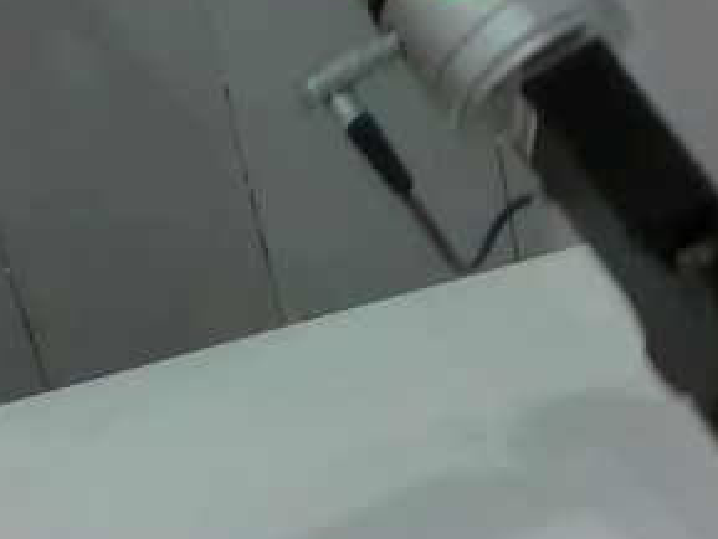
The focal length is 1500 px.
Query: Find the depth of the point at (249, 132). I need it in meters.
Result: Approximately 2.053 meters.
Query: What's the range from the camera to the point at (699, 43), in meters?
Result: Approximately 1.392 meters.
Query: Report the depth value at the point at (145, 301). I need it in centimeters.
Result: Approximately 211.5 centimeters.
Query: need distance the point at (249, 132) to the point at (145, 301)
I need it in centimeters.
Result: Approximately 28.5 centimeters.
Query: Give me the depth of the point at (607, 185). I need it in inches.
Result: Approximately 17.1 inches.
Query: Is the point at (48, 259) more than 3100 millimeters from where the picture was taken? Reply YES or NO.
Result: NO.
